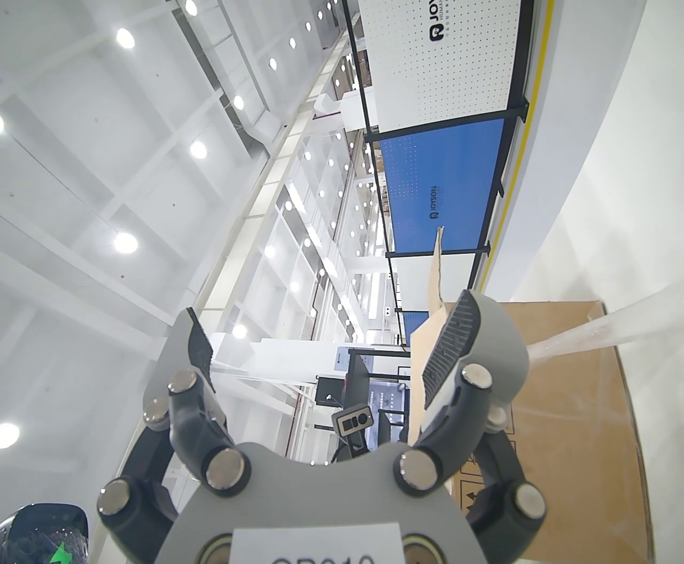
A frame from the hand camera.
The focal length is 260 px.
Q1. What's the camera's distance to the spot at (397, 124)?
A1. From the lens, the spot at (397, 124) is about 7.0 ft away.

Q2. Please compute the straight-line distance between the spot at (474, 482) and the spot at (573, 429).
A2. The distance separating the spot at (474, 482) and the spot at (573, 429) is roughly 0.3 ft.

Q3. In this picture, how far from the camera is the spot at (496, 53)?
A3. The spot at (496, 53) lies at roughly 5.3 ft from the camera.

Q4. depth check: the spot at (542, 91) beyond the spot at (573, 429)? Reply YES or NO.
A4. YES.

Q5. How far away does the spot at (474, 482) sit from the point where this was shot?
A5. The camera depth at the spot at (474, 482) is 0.7 ft.

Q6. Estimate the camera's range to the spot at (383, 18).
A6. From where the picture was taken, the spot at (383, 18) is about 5.2 ft away.

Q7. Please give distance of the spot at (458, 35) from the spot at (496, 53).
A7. The spot at (458, 35) and the spot at (496, 53) sit about 1.0 ft from each other.

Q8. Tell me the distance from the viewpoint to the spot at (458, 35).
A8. The spot at (458, 35) sits 5.2 ft from the camera.

